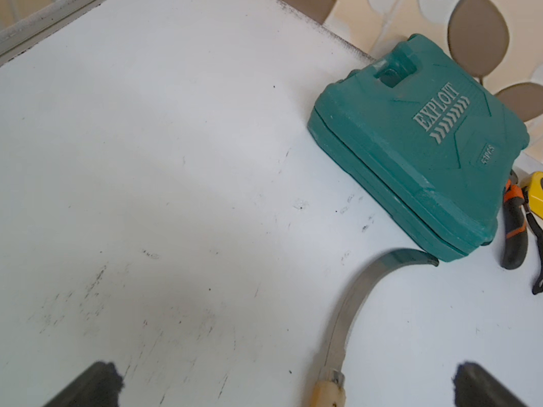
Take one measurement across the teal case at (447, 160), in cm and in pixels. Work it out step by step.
Actual size ≈ 17.8 cm
Edge pixels: (358, 71), (497, 210)
Size in pixels = √((497 − 358)² + (210 − 71)²) = 197 px
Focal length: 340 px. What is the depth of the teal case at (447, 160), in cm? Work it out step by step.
Distance from the camera = focal length × actual size ÷ size in pixels = 340 × 17.8 ÷ 197 = 30.7 cm
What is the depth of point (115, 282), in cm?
21.3
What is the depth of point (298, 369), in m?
0.227
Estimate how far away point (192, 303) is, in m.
0.223
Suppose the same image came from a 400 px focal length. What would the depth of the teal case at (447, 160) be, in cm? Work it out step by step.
Distance from the camera = focal length × actual size ÷ size in pixels = 400 × 17.8 ÷ 197 = 36.1 cm
